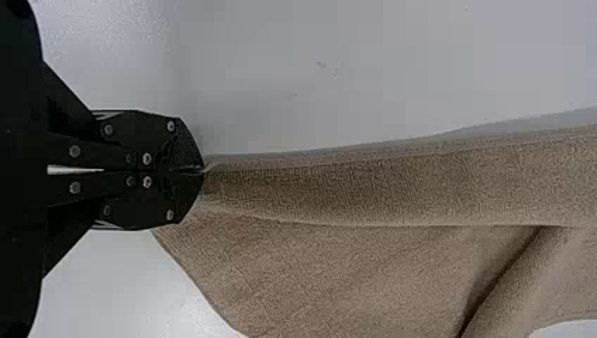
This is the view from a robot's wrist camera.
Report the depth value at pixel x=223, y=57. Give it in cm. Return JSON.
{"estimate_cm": 23.6}
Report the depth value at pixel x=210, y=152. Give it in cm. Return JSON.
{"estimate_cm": 25.7}
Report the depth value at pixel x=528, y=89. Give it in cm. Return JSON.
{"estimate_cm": 25.7}
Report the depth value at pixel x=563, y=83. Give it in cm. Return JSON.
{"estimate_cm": 25.8}
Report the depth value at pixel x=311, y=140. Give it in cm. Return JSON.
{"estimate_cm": 25.8}
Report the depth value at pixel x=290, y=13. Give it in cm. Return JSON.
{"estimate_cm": 23.3}
